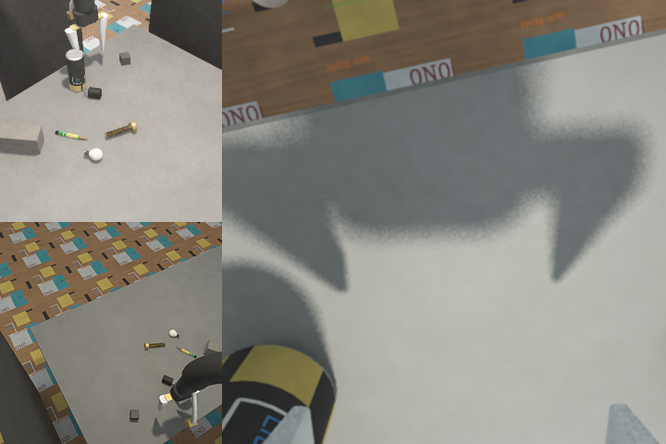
Of the point at 314,46 and the point at 292,153, the shallower in depth is the point at 292,153.
The point at 414,111 lies at roughly 15.7 centimeters from the camera.
In camera coordinates, the point at 273,233 has a depth of 16.9 centimeters.
The distance between the lens and the point at 276,386 is 15.6 centimeters.
